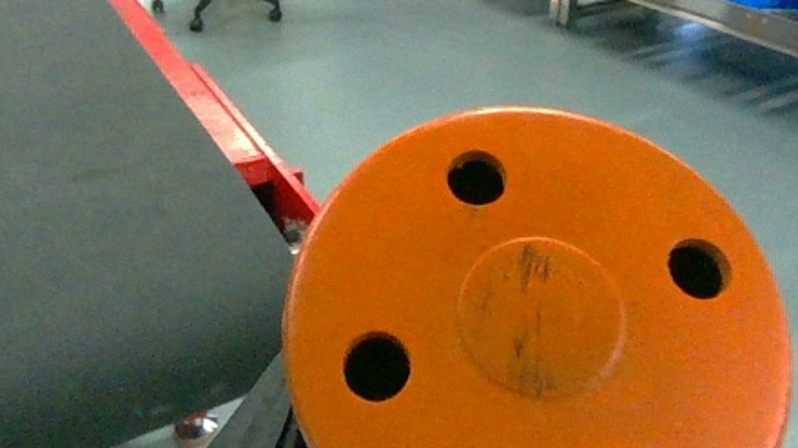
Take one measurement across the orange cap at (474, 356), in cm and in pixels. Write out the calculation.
Real span ~ 4.5 cm
Endpoints: (287, 356), (789, 356)
Span in the image = 789 - 287 = 502 px
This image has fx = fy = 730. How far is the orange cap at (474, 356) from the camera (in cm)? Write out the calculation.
Depth = focal length * real span / span in the image = 730 * 4.5 / 502 = 6.5 cm
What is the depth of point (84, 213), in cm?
51.8
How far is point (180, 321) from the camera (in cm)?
44.1
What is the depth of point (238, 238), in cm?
50.3
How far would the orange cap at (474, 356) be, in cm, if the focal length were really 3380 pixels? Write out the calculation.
Depth = focal length * real span / span in the image = 3380 * 4.5 / 502 = 30.3 cm
